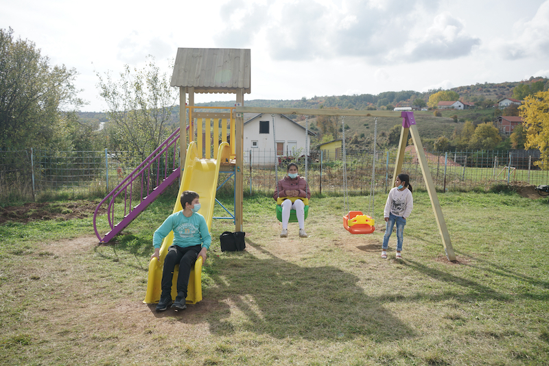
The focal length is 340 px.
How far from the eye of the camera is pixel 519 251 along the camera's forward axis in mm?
7207

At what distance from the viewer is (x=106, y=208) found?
37.6ft

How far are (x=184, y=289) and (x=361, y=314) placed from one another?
2.35 meters

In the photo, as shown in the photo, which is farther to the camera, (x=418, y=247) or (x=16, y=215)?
(x=16, y=215)

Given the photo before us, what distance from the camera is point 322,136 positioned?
224ft

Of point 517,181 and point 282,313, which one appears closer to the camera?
point 282,313

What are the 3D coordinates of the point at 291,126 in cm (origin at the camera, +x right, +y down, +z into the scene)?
(243, -785, 4716)

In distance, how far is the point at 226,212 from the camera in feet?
35.6

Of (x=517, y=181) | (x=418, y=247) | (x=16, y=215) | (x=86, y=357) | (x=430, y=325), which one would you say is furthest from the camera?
(x=517, y=181)

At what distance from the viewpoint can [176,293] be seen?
4.79 metres

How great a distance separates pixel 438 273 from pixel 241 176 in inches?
167

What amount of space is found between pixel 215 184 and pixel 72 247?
350 cm

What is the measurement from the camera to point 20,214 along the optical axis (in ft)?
31.8

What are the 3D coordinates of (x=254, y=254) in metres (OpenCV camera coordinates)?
(-0.41, 1.51, 7.17)

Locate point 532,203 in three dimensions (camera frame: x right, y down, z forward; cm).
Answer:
(1004, 82, 1325)

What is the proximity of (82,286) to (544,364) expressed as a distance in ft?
19.3

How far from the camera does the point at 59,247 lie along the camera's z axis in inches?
286

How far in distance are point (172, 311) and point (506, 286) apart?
5020 mm

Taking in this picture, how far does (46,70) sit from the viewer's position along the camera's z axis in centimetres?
1509

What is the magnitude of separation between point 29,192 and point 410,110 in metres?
13.1

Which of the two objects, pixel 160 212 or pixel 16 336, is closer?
pixel 16 336

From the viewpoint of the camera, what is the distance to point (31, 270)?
5.79 meters

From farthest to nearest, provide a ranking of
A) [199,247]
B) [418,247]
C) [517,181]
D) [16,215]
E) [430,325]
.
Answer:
1. [517,181]
2. [16,215]
3. [418,247]
4. [199,247]
5. [430,325]
